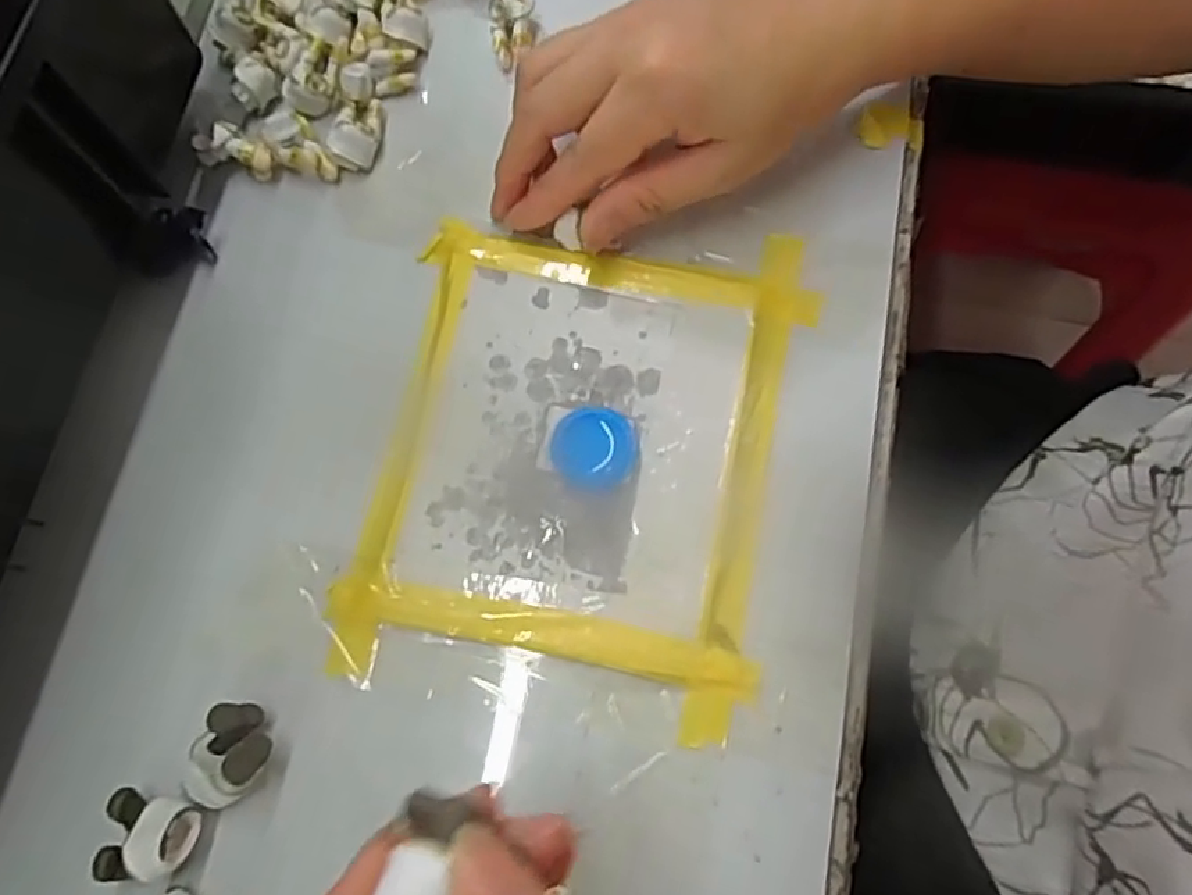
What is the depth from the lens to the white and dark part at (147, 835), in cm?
25.4
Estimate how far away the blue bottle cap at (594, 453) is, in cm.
29.0
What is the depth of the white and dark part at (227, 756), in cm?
26.0
